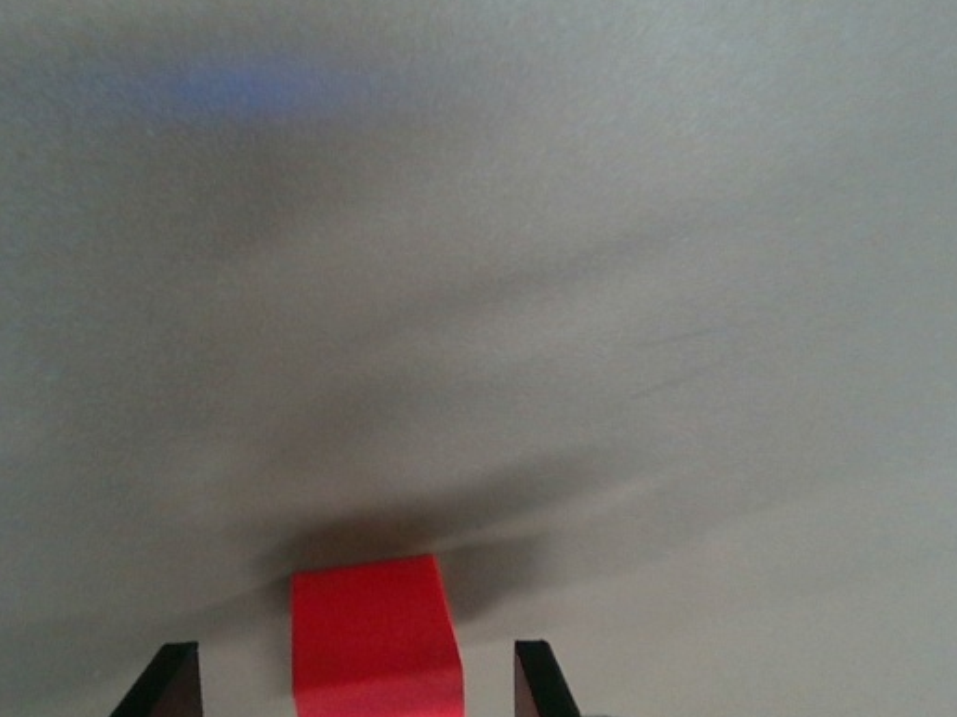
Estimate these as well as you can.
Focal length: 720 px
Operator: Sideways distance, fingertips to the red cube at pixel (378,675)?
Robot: right: 0.5 cm
